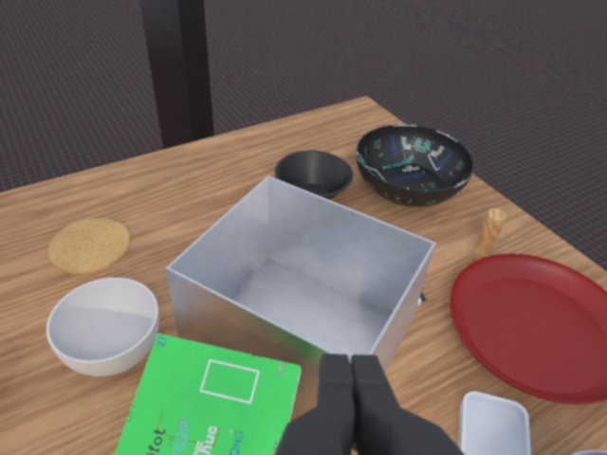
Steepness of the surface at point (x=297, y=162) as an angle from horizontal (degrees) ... 54
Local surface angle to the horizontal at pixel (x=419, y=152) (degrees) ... 51
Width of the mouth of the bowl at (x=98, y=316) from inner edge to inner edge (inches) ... 4.2
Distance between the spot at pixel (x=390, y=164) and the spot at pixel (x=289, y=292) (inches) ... 12.7
